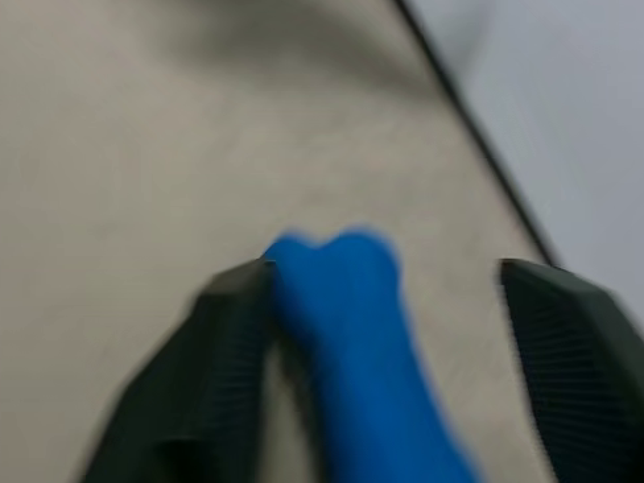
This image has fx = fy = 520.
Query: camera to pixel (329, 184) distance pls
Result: Approximately 15.4 cm.
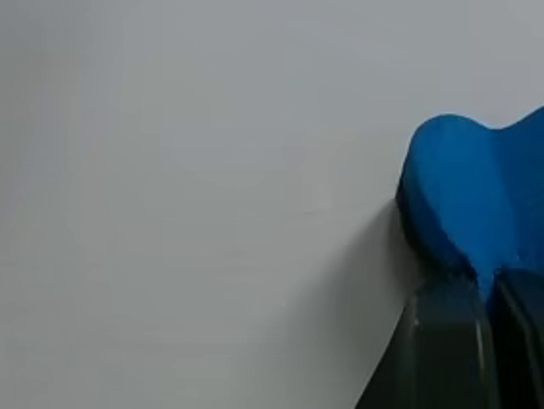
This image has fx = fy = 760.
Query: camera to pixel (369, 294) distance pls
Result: Approximately 12.3 cm.
